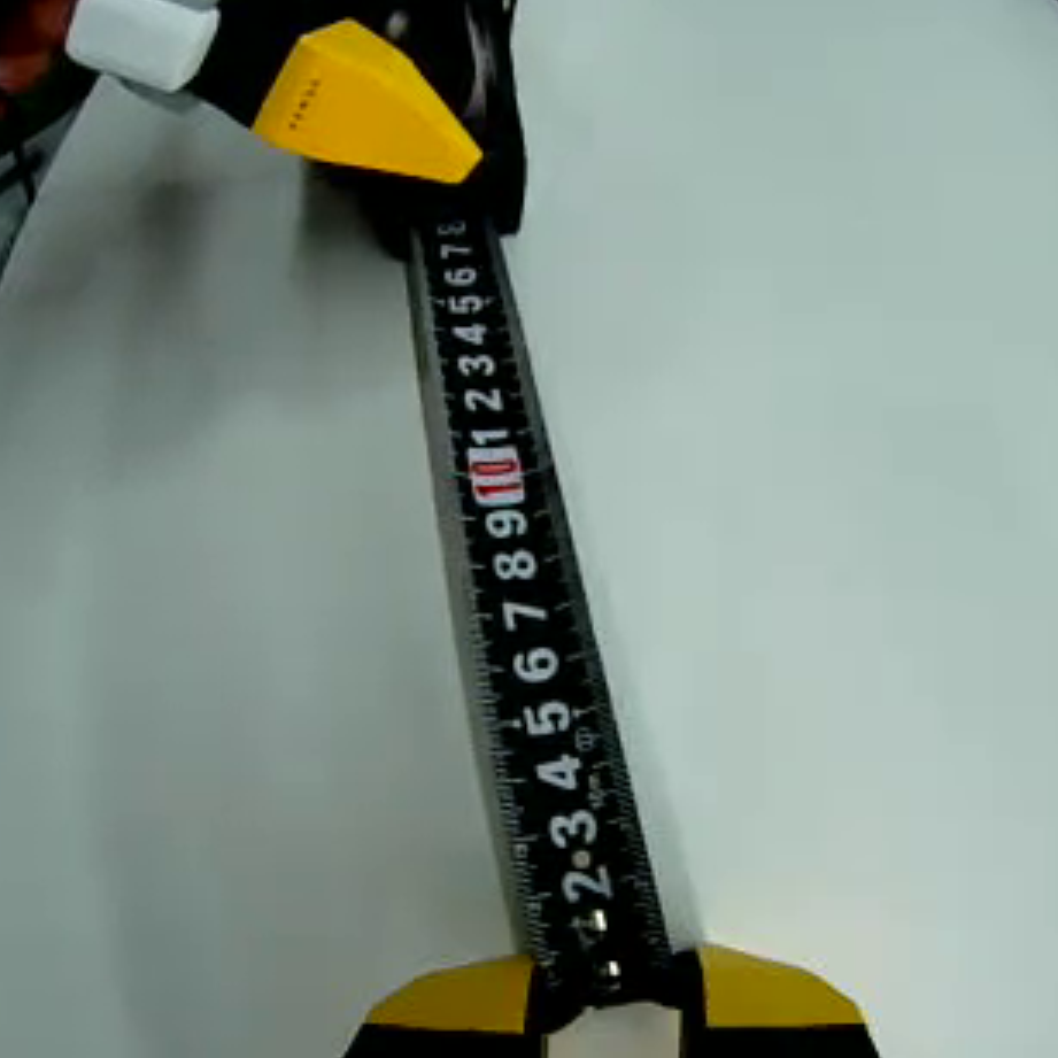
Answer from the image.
1. Work out how far the black tape measure is from the camera's viewpoint. Answer in cm. Number only.
11.9
2. Judging by the image, how wide do you think the black tape measure is? Answer in cm. Number only.
2.2
